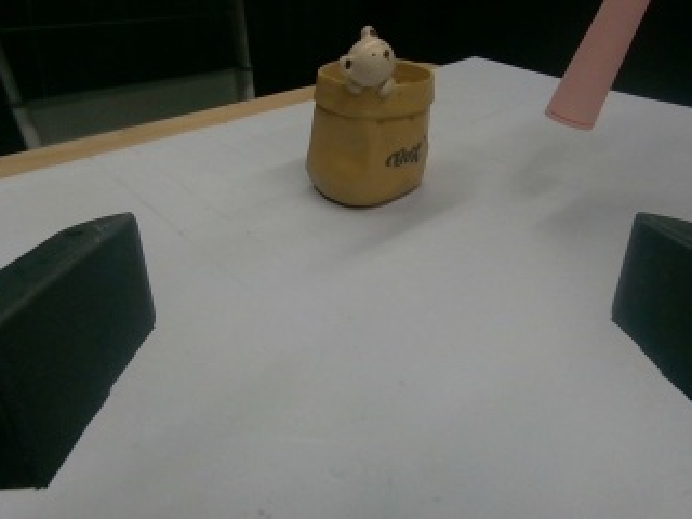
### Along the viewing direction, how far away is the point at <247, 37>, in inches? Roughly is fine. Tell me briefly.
Measured from the camera, the point at <247, 37> is 68 inches away.

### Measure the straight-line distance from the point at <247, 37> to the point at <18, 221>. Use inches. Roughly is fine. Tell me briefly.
The 3D distance between the point at <247, 37> and the point at <18, 221> comes to 65 inches.

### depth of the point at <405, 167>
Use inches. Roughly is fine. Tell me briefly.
The distance between the lens and the point at <405, 167> is 12 inches.

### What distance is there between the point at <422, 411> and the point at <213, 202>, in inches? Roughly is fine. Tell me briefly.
Between the point at <422, 411> and the point at <213, 202>, the distance is 8 inches.

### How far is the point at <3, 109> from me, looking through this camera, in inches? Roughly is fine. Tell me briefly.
Relative to the camera, the point at <3, 109> sits at a depth of 55 inches.

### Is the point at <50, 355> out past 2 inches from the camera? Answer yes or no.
yes

